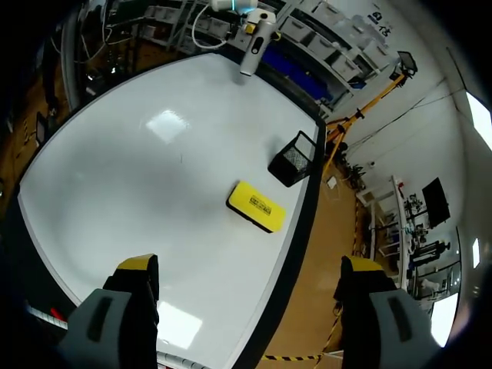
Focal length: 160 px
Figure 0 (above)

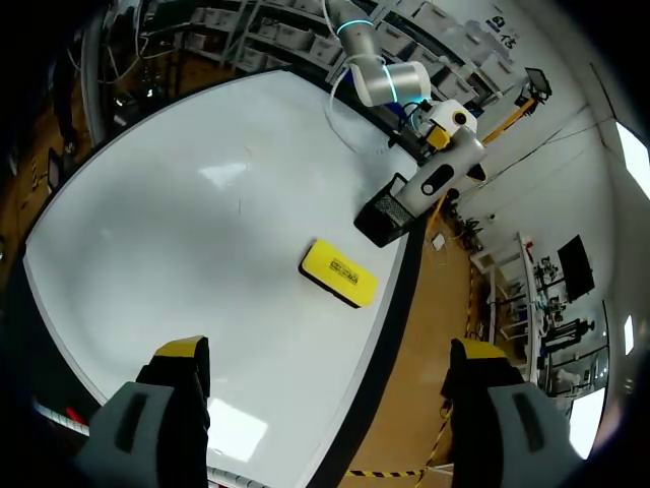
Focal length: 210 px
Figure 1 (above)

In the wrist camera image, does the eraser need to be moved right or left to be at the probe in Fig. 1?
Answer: right
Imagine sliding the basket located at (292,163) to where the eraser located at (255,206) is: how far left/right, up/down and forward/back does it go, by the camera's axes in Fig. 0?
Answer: 79 mm to the left, 84 mm down, 44 mm back
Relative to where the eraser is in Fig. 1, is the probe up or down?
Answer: up
